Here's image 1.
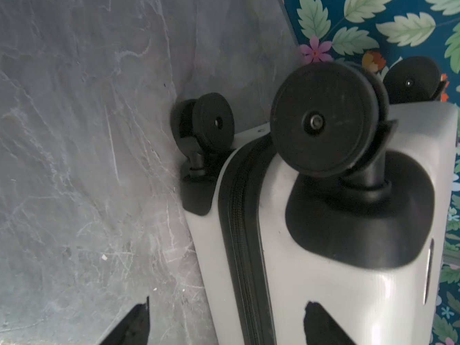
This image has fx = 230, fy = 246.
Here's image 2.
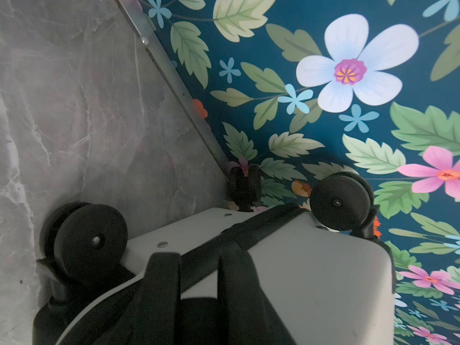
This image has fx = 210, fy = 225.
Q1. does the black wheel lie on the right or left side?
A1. Left

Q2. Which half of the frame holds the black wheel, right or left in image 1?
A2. Right

